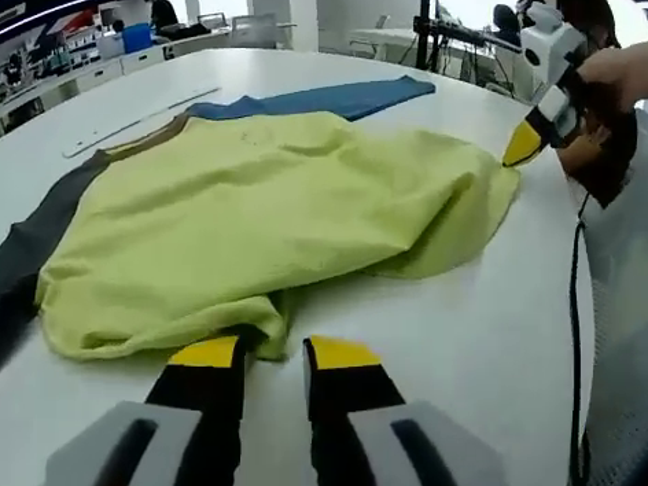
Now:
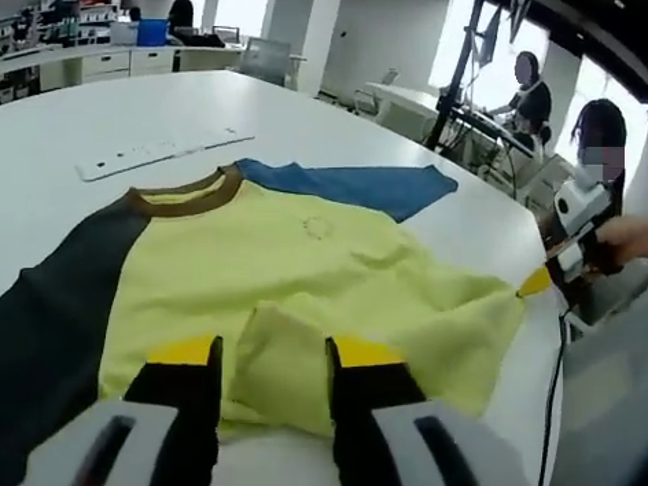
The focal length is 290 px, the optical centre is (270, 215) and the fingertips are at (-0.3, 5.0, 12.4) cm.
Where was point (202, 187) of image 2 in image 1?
[156, 132]
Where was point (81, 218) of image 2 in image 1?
[59, 179]
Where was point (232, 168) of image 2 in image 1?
[184, 112]
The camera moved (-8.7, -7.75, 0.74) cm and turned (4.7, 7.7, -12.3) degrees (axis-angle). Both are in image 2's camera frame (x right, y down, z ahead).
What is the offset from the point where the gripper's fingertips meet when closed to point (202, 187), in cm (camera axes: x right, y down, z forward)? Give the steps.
Same point in image 1: (156, 132)
Lens distortion: too large to triangulate
Depth by eye ≈ 31.1 cm
Right of the camera ≈ -7.5 cm
Down from the camera ≈ -3.1 cm
From the fingertips = (right, down, depth) − fingertips = (-7.5, -3.1, 31.1) − (-0.3, 5.0, 12.4) = (-7.2, -8.1, 18.7) cm
Between the fingers? no
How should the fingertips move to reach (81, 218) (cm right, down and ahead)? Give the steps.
Same point in image 1: (59, 179)
Lens distortion: too large to triangulate
Depth by eye ≈ 23.9 cm
Right of the camera ≈ -18.4 cm
Down from the camera ≈ 0.3 cm
From the fingertips = (right, down, depth) − fingertips = (-18.4, 0.3, 23.9) − (-0.3, 5.0, 12.4) = (-18.1, -4.7, 11.5) cm
Between the fingers? no
